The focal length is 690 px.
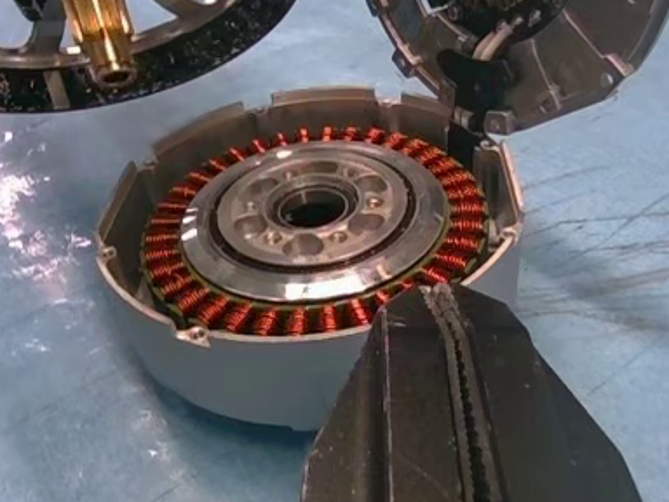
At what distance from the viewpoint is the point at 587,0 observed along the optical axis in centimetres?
13.0

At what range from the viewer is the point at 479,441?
0.067 meters

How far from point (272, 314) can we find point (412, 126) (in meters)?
0.076

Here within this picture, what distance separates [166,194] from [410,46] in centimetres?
7.4

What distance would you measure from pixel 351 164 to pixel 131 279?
59mm

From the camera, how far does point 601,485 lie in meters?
0.064

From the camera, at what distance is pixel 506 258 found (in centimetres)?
13.6

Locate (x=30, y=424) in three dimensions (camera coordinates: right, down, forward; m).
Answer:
(-0.068, 0.039, 0.157)

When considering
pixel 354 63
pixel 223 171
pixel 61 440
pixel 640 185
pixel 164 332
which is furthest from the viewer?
pixel 354 63

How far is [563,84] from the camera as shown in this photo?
0.473ft

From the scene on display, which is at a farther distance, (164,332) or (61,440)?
(61,440)

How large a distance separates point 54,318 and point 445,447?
14.2cm

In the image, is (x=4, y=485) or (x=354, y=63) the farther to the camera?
(x=354, y=63)

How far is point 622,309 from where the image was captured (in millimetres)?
165

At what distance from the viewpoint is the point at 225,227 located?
15.8 cm

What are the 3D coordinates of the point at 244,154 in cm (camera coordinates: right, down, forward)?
(-2.4, -2.6, 18.5)

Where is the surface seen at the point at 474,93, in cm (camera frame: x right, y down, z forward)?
(3.4, -3.8, 16.5)

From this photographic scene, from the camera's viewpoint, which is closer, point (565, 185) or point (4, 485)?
point (4, 485)

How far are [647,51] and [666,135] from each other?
0.108 metres

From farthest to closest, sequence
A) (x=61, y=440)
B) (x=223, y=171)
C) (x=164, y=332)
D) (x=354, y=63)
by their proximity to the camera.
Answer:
1. (x=354, y=63)
2. (x=223, y=171)
3. (x=61, y=440)
4. (x=164, y=332)

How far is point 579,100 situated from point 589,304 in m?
0.053

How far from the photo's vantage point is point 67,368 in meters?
0.168

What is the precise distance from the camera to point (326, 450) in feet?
0.231
